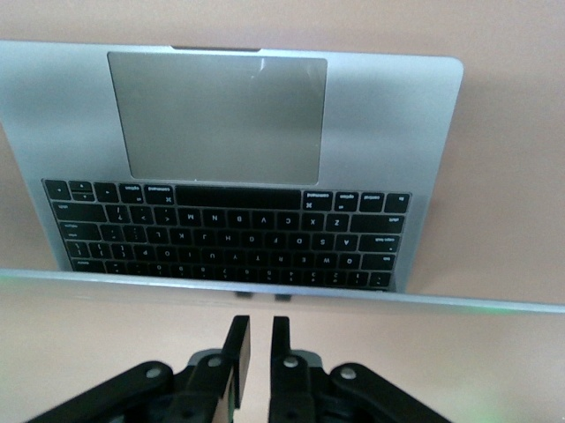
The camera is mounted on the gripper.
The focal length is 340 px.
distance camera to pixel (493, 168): 25 cm
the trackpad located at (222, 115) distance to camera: 23 cm
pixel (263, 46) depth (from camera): 21 cm
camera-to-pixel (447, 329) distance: 33 cm
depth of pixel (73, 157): 24 cm
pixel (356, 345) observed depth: 34 cm
